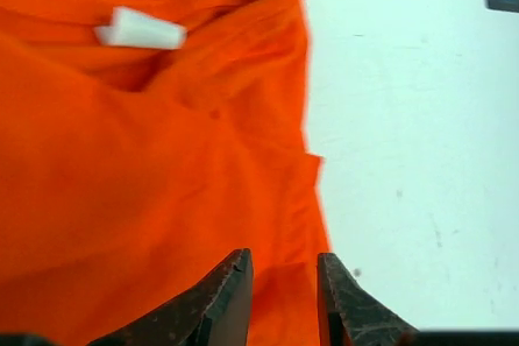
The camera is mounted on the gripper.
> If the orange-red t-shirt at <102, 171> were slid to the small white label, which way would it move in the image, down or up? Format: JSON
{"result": "up"}
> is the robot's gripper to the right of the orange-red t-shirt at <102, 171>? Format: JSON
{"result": true}
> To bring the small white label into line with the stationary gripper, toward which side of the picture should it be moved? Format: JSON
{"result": "right"}
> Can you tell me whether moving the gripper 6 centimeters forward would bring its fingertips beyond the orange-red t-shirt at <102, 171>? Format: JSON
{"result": true}
